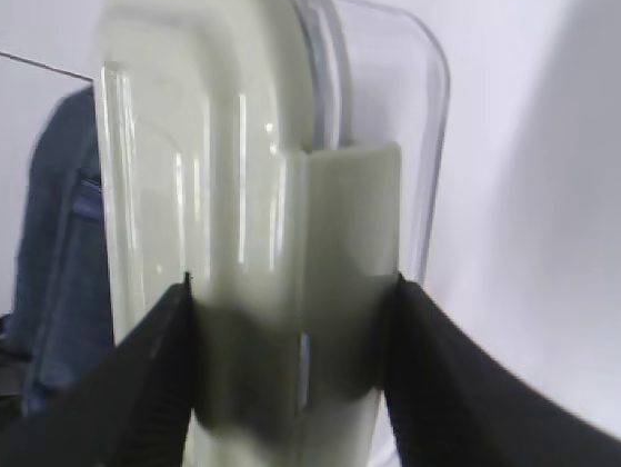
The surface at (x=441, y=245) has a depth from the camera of 30.1 centimeters.
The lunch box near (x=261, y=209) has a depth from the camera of 8.7 centimeters.
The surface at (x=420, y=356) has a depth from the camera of 9.1 centimeters.
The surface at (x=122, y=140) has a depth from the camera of 13.2 centimeters.
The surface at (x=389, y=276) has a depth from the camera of 10.4 centimeters.
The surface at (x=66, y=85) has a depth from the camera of 68.7 centimeters.
